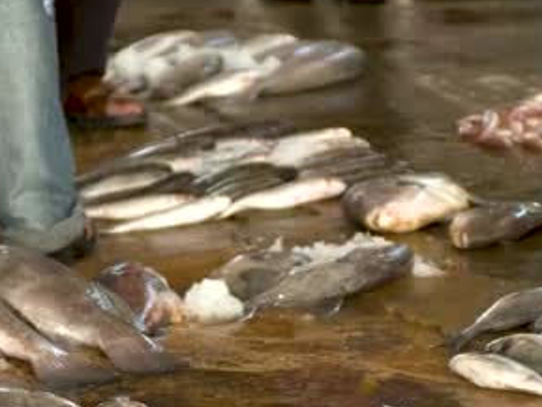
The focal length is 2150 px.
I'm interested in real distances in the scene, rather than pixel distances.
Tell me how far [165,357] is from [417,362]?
52 centimetres

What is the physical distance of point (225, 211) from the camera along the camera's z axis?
5660mm

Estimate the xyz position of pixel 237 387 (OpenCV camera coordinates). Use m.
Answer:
(-0.07, 0.37, 4.30)

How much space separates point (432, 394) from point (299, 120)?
2.71 m

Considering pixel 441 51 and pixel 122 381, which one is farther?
pixel 441 51

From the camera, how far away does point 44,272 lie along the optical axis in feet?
15.0

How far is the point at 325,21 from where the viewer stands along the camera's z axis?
8.77 m

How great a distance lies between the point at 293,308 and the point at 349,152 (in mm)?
1334

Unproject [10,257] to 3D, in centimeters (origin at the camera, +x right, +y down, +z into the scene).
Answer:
(-57, 12, 466)

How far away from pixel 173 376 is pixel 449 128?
2516 mm

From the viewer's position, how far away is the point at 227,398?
4.23 m

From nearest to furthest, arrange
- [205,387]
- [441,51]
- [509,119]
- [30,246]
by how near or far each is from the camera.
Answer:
[205,387]
[30,246]
[509,119]
[441,51]

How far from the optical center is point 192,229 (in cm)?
559

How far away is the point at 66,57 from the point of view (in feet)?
21.8

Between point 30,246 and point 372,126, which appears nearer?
point 30,246

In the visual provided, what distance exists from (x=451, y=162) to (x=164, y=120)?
3.50ft

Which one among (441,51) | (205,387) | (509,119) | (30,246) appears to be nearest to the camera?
(205,387)

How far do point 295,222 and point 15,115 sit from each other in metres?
1.00

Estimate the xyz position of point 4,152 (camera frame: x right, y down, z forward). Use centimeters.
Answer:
(-62, -12, 501)

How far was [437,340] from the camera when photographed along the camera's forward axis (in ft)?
15.2

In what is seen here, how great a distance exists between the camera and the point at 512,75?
7576mm

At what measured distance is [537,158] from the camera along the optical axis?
20.7ft

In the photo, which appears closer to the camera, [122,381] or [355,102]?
[122,381]
